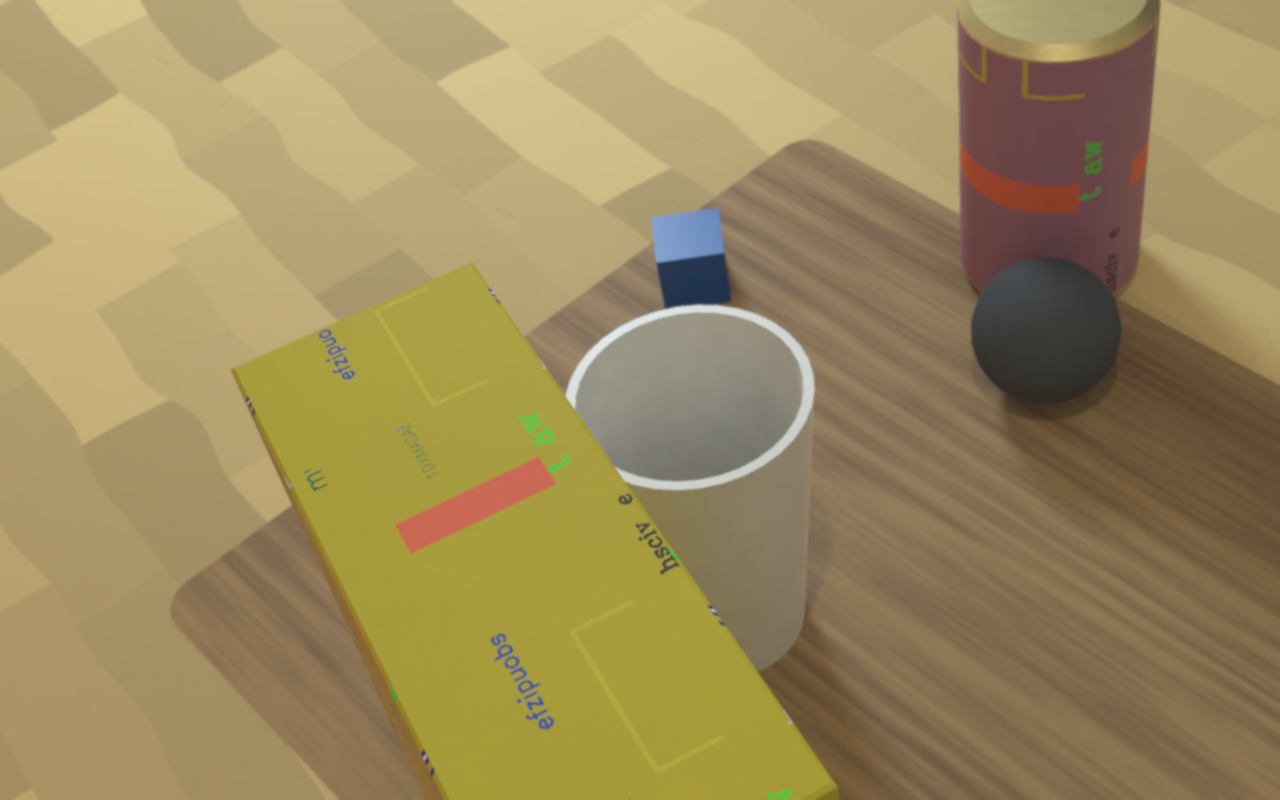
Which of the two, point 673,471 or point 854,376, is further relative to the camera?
point 854,376

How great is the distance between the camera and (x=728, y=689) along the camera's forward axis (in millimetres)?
299

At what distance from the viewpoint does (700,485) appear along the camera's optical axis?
47.6 centimetres

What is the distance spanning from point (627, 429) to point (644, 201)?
20.9 cm

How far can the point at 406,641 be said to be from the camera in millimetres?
315

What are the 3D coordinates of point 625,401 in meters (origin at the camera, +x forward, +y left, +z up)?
(0.534, 0.004, 0.000)

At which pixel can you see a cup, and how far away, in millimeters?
(709, 424), 552 millimeters

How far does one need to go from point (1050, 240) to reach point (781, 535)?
6.98 inches

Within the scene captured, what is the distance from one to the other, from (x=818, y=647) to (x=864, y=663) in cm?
1.6

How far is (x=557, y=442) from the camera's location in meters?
0.343

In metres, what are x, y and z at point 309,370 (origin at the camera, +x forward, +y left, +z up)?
(0.367, 0.069, 0.006)

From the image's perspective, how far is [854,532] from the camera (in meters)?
0.593

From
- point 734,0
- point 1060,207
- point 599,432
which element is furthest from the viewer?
point 734,0

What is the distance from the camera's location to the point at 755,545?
0.505 meters

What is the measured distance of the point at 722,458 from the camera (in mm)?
561

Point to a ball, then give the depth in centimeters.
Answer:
[1045,330], 58.4 centimeters

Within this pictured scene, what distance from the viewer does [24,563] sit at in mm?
639

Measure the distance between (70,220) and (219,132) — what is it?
79 mm

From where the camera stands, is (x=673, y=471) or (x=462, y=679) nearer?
(x=462, y=679)
